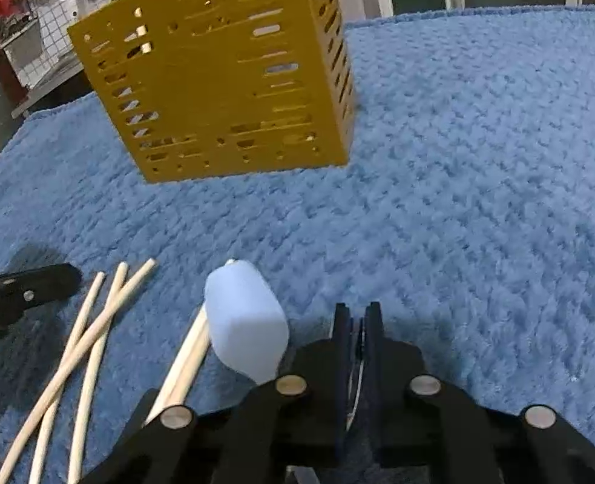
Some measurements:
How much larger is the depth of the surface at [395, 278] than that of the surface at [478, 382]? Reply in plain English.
The distance from the camera to the surface at [395, 278] exceeds that to the surface at [478, 382] by 38 millimeters.

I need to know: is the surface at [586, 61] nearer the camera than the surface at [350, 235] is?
no

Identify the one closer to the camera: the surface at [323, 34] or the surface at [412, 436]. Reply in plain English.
Looking at the surface at [323, 34] and the surface at [412, 436], the camera sits closer to the surface at [412, 436].

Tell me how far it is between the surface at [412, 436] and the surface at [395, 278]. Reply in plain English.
Between the surface at [412, 436] and the surface at [395, 278], the distance is 92 millimeters.

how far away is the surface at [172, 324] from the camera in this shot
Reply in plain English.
The surface at [172, 324] has a depth from the camera of 173 millimeters.

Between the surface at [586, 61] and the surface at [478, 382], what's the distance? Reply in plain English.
The distance separating the surface at [586, 61] and the surface at [478, 382] is roughly 289 millimeters.

